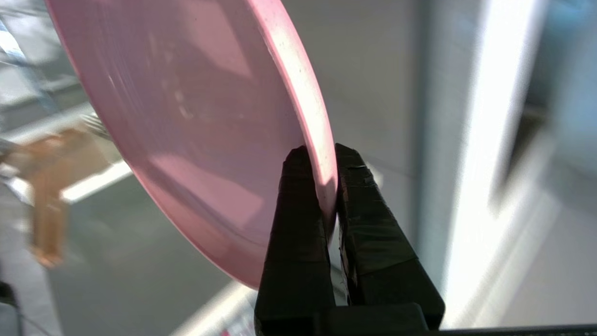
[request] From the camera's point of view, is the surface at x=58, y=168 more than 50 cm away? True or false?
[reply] False
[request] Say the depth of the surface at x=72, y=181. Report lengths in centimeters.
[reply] I'd say 29.2 cm.
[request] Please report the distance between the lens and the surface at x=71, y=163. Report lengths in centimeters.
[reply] The depth is 28.8 cm.
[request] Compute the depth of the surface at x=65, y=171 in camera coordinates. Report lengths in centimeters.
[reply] Looks like 28.6 cm.
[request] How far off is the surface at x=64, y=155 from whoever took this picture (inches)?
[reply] About 11.1 in from the camera.
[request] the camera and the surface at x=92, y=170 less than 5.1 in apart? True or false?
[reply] False
